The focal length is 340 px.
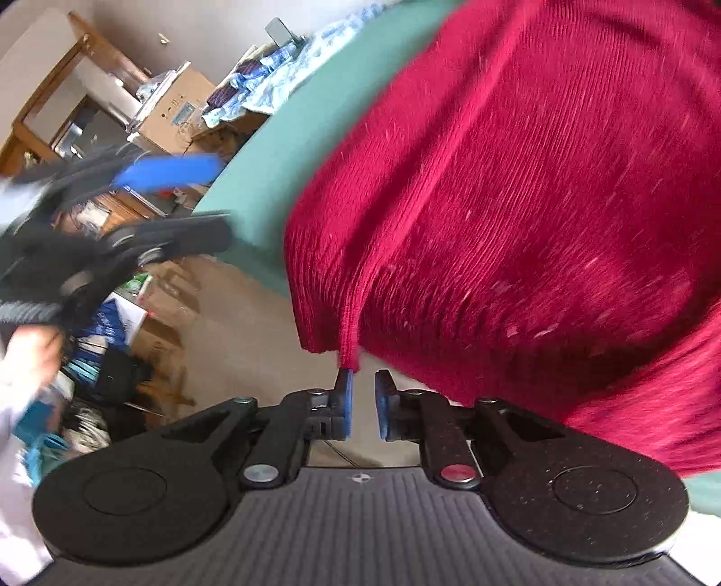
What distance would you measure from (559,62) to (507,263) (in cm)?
15.0

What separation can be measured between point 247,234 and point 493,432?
0.252 m

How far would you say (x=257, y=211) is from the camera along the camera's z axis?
28.1 cm

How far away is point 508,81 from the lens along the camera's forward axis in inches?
5.98

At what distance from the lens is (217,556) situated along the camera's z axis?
3.5cm

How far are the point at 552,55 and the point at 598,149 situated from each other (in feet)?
0.301

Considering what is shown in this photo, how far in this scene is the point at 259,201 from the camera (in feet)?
0.953

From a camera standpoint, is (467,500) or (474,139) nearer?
(467,500)

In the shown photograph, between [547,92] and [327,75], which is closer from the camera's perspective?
[547,92]

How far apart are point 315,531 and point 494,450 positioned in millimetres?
46

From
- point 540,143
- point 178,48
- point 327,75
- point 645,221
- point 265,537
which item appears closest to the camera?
point 265,537

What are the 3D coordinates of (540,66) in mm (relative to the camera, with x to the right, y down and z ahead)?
(108, -141, 148)

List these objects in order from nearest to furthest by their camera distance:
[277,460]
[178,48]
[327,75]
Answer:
[277,460] → [327,75] → [178,48]

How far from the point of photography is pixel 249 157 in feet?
1.246

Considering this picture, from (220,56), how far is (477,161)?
4.698ft

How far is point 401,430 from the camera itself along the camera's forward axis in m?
0.089

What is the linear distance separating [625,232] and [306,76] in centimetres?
64.6

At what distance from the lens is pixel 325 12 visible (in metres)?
0.702

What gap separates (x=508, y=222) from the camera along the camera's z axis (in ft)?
0.419

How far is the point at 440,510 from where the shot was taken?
0.047 metres

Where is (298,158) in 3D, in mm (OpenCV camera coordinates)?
(-63, -130, 293)

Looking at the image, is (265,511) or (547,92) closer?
(265,511)

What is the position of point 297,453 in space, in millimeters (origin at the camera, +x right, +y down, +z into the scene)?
(-14, 34, 65)
